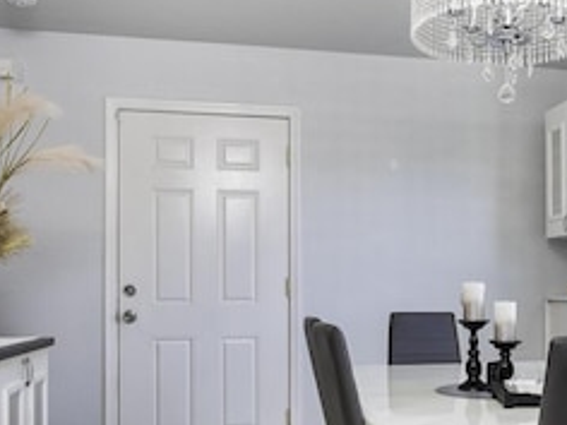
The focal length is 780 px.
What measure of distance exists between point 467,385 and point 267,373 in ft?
7.59

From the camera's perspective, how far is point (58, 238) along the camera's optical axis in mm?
4585

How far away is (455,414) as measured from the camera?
1954 millimetres

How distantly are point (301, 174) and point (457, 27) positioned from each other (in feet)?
7.42

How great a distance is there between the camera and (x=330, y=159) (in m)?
4.72

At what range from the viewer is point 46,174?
462 cm

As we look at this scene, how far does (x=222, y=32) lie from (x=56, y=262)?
1.56 m

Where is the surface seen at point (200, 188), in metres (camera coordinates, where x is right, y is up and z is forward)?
(-0.45, 0.13, 4.68)

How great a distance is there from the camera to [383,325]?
462cm

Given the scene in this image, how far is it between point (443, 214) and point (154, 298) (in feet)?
5.80

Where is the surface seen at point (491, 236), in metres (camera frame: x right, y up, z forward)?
(1.30, -0.15, 4.73)

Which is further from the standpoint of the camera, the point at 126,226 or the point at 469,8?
the point at 126,226

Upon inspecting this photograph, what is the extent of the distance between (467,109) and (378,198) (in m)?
0.81

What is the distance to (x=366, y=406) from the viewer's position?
2146mm

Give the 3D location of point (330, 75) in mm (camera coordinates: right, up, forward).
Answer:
(303, 812, 4785)

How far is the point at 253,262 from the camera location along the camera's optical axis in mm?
4648

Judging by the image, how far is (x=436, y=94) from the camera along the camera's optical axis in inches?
189

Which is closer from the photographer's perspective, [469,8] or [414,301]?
[469,8]

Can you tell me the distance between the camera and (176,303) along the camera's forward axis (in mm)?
4606

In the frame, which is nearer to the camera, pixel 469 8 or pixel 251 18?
pixel 469 8

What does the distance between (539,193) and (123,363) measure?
2.70 m
